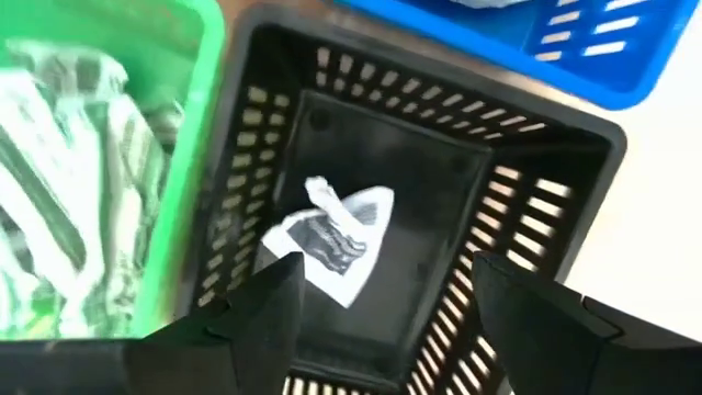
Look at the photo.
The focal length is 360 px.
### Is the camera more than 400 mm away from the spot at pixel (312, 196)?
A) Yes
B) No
B

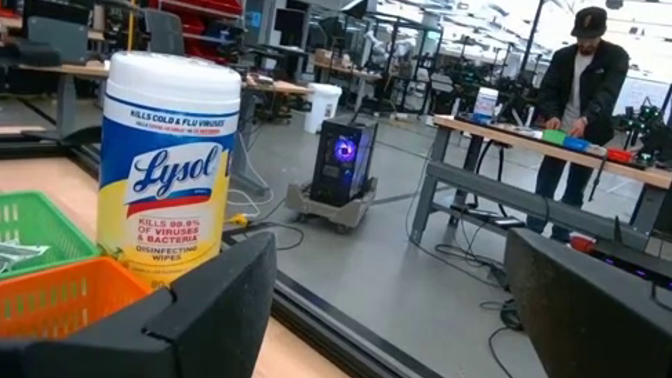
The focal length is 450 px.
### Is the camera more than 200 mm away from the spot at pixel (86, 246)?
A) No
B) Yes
B

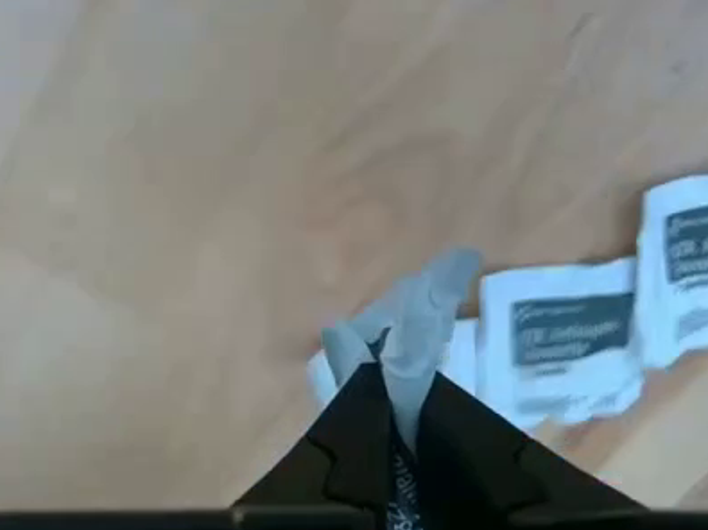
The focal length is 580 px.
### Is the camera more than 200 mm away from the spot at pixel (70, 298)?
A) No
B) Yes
A

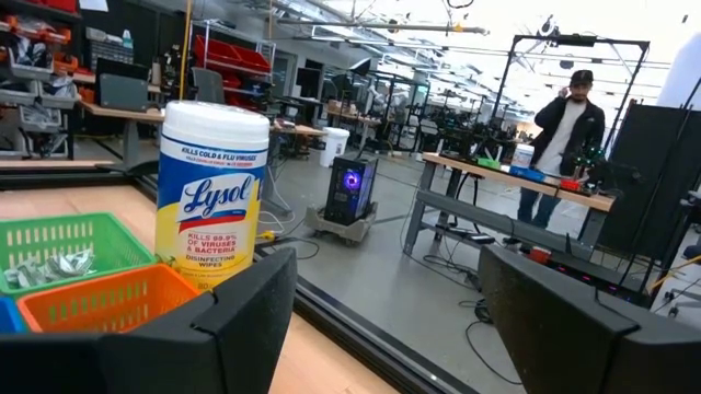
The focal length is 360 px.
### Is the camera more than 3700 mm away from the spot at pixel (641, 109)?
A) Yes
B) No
B

